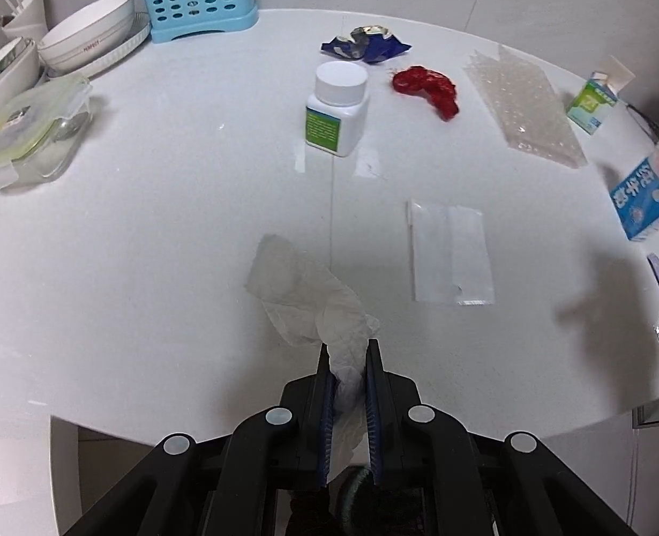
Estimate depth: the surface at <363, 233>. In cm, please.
22.8
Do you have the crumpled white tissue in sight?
yes
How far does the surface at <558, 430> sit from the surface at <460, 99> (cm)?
33.5
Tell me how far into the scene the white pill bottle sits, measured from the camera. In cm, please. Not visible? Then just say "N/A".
21.6
